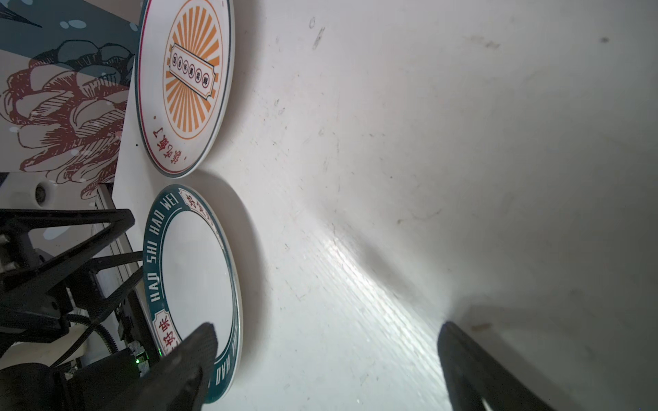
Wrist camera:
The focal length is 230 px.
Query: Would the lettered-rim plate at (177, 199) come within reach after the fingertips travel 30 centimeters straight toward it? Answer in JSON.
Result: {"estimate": true}
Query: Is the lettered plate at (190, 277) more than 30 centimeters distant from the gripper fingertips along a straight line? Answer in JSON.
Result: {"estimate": false}
